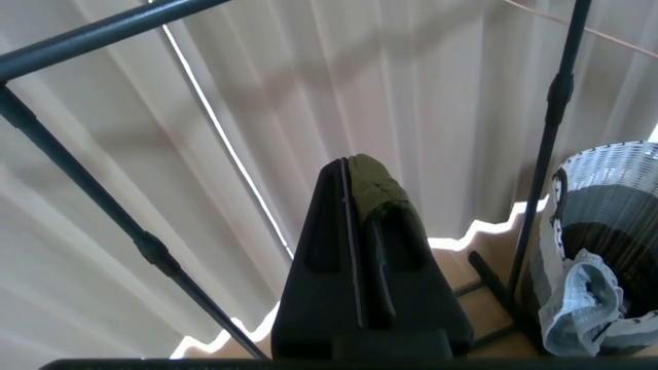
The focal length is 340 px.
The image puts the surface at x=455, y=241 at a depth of 1.230 meters.
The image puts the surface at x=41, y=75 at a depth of 0.542 meters.
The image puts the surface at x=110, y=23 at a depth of 0.311 meters.
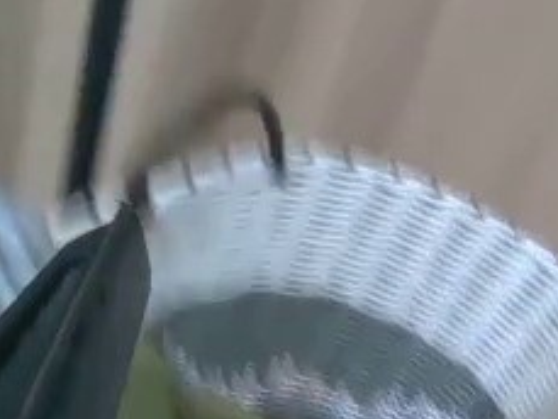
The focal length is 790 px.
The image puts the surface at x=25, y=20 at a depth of 0.769 meters.
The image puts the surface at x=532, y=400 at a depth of 0.668 meters.
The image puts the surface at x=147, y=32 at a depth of 0.776 meters.
